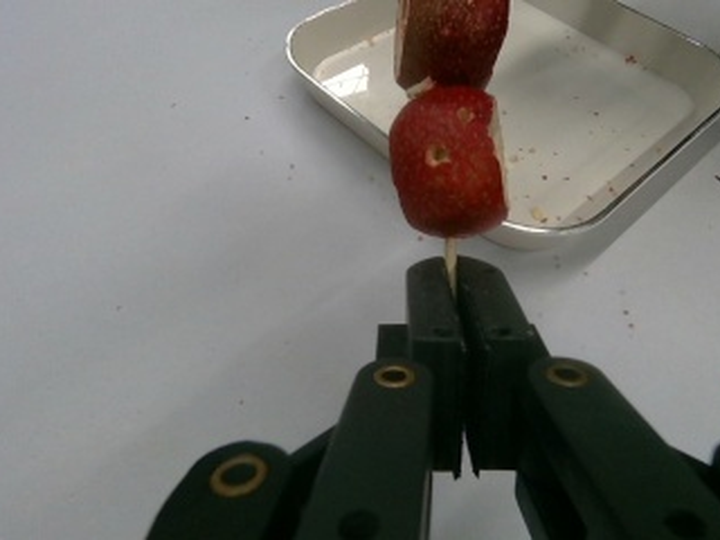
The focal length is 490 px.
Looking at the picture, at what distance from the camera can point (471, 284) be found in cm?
8.9

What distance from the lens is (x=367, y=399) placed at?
66 millimetres

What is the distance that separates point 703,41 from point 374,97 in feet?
0.597

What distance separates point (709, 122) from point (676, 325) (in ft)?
0.278

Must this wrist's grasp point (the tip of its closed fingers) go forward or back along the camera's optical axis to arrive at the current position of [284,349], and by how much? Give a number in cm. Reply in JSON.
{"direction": "forward", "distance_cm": 3.4}

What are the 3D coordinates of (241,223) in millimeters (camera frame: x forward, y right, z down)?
(173, -41, -16)

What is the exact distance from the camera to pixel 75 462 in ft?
0.425

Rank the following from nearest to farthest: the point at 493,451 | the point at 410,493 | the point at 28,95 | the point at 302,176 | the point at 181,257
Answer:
the point at 410,493 → the point at 493,451 → the point at 181,257 → the point at 302,176 → the point at 28,95

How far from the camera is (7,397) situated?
140 millimetres

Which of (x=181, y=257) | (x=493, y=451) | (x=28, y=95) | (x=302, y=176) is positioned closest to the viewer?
(x=493, y=451)

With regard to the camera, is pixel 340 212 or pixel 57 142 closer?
pixel 340 212

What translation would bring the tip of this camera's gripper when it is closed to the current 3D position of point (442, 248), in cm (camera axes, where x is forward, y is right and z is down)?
(5.4, 0.9, -1.4)

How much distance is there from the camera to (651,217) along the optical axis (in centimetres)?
17.3

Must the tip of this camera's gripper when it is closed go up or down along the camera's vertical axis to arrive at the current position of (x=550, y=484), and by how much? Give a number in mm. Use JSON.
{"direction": "down", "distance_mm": 23}

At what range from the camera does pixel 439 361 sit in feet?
0.249

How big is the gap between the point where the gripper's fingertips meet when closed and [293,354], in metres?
0.054

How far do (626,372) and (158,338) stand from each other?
140 millimetres

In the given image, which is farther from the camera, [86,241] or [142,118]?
[142,118]

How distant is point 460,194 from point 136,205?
0.138 metres

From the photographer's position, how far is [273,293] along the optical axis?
0.514ft

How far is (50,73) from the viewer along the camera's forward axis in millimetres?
222

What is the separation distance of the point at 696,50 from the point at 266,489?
0.250 m

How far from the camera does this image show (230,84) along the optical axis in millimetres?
217

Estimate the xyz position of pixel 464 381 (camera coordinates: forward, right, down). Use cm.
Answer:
(7.8, 1.7, 1.8)

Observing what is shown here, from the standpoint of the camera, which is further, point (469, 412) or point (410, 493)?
point (469, 412)

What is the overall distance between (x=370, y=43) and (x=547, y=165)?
10.5cm

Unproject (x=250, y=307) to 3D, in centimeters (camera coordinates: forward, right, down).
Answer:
(15.4, -3.3, 1.1)
